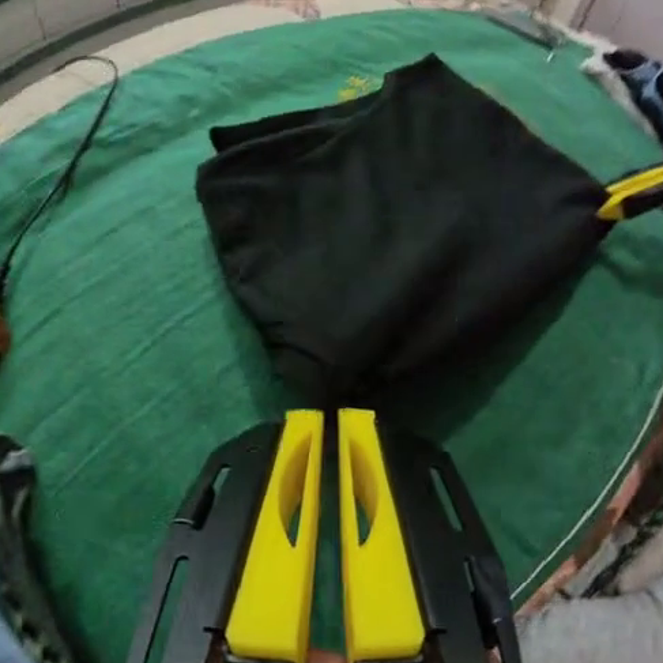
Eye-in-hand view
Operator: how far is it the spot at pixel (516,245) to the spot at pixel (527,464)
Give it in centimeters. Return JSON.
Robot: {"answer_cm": 18.1}
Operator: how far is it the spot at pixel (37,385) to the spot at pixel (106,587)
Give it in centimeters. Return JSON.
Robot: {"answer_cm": 16.6}
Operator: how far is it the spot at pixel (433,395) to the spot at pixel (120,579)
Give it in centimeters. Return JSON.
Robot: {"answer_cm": 25.3}
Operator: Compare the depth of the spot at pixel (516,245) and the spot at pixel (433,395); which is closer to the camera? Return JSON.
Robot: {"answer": "spot at pixel (433,395)"}
